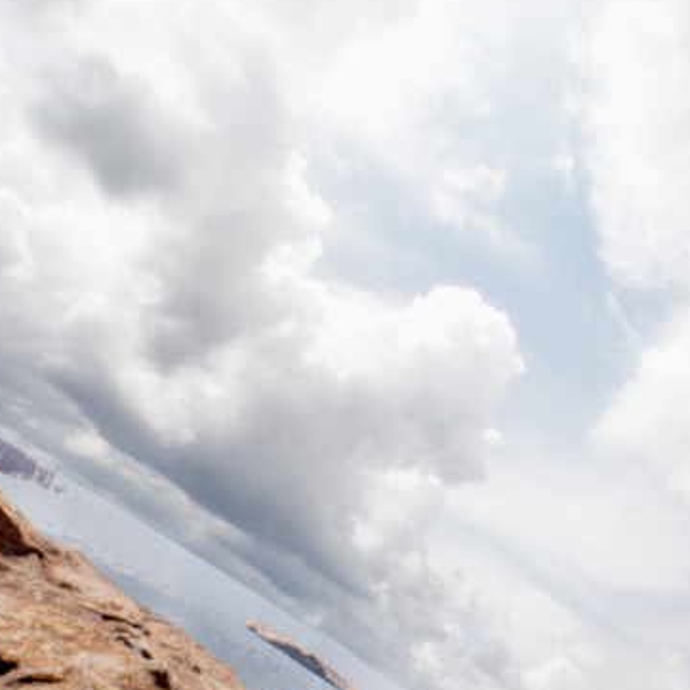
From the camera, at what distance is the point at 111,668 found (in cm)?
6002

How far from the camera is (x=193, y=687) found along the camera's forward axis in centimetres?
7798

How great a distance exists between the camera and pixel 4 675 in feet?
144

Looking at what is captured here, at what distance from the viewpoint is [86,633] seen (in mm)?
64300

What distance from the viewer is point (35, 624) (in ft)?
196

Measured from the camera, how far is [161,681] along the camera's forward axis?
61013 millimetres

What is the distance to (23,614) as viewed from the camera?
5985 centimetres

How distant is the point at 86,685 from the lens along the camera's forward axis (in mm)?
46954

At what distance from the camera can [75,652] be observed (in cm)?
5913
